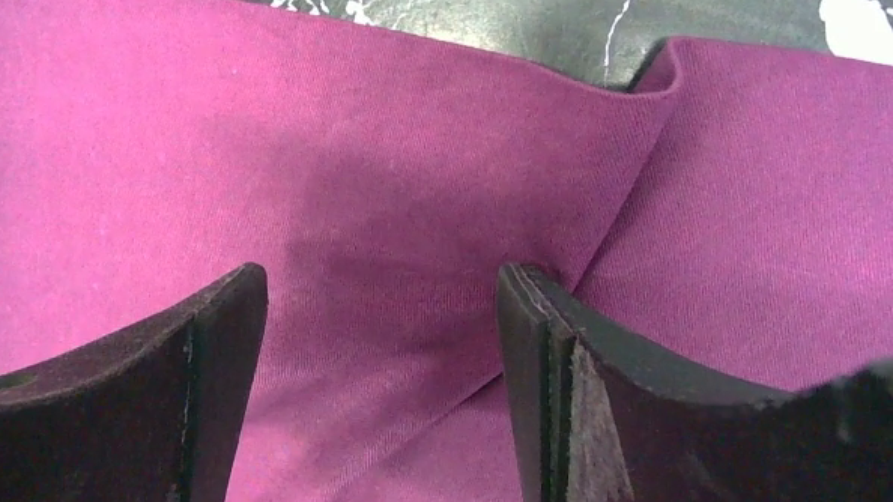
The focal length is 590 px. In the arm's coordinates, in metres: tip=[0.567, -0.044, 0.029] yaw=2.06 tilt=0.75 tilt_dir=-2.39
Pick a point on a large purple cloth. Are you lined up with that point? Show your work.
Large purple cloth: pixel (139, 140)
Spot straight below the gripper: (389, 265)
Error right in the picture ≈ -0.075 m
Error up in the picture ≈ 0.032 m
Picture right, in the arm's axes = (cos(yaw), sin(yaw)) = (cos(2.06), sin(2.06)) = (-0.470, 0.883)
Picture up, in the arm's axes = (-sin(yaw), cos(yaw)) = (-0.883, -0.470)
Move = error right * picture right + error up * picture up = -0.075 * (-0.470, 0.883) + 0.032 * (-0.883, -0.470) = (0.007, -0.081) m
Target = tip + move = (0.567, -0.044) + (0.007, -0.081) = (0.574, -0.125) m
Length of the move = sqrt(0.007^2 + (-0.081)^2) = 0.081 m
Lined up (within 0.02 m)? 0.081 >= 0.02, so no
